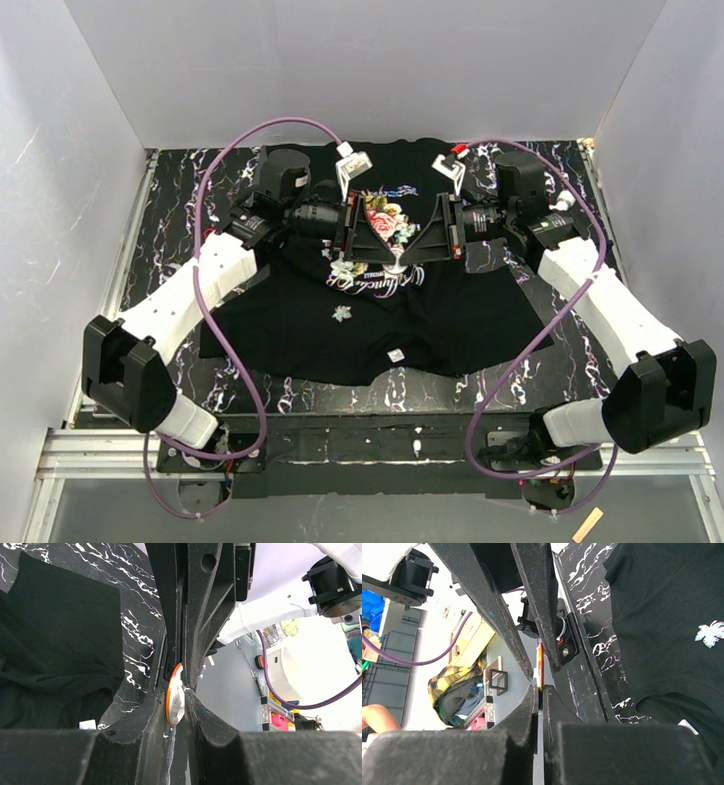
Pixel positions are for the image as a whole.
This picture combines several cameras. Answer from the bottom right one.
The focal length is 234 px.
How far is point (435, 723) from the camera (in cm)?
207.9
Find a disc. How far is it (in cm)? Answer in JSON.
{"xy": [539, 667], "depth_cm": 14.1}
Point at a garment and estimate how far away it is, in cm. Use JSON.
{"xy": [694, 591], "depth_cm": 36.3}
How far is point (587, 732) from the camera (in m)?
0.033
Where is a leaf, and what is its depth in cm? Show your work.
Location: (712, 632)
Endpoints: (707, 625), (714, 644)
Size in the image = √((714 - 707)² + (644 - 625)²) = 20 px
Real size ≈ 2.9 cm
Depth = focal length × real size / size in the image = 234 × 2.9 / 20 = 33.9 cm
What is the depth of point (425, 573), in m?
0.425
